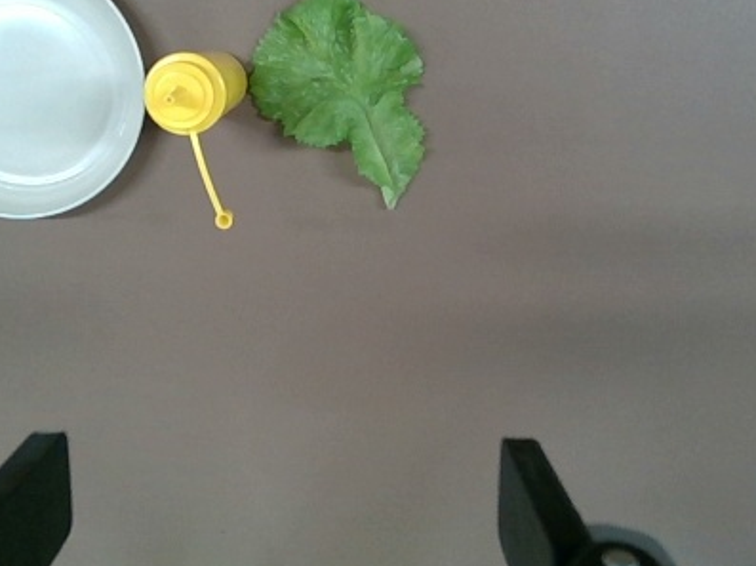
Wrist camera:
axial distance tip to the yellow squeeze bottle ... 26.4 cm
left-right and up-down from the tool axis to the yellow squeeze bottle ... 6.9 cm left / 8.5 cm up
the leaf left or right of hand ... Right
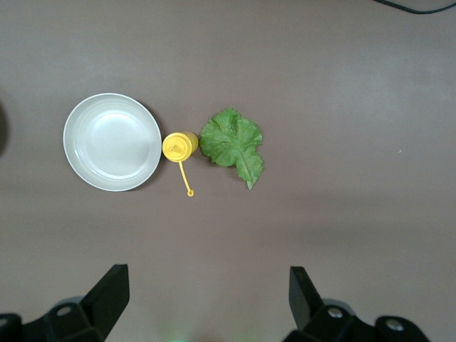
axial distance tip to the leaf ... 41.8 cm
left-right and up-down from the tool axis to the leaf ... 1.6 cm right / 8.0 cm up
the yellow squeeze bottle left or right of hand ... Left
